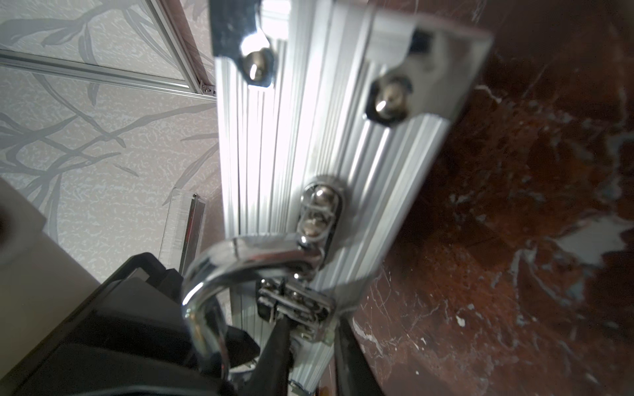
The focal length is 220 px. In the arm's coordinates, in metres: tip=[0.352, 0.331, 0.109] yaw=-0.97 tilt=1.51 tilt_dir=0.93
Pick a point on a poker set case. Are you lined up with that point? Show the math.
Poker set case: pixel (274, 143)
Where the gripper would land if lowered vertically: (311, 326)
Gap right in the image ≈ 0.066 m (measured in the arm's xy plane; from this camera angle, the point appears left of the landing spot)
Gap up in the image ≈ 0.024 m
Image right, in the arm's axes = (cos(yaw), sin(yaw)) = (cos(-0.97), sin(-0.97)) = (0.565, -0.825)
Image up, in the arm's axes = (-sin(yaw), cos(yaw)) = (0.825, 0.565)
Move = gap right × image right + gap up × image up = 0.066 × (0.565, -0.825) + 0.024 × (0.825, 0.565) = (0.057, -0.041) m
Target = tip + move = (0.352, 0.331) + (0.057, -0.041) = (0.409, 0.290) m
Length of the move = √(0.057² + (-0.041)²) = 0.070 m
Lined up (within 0.02 m)? 0.070 ≥ 0.02, so no
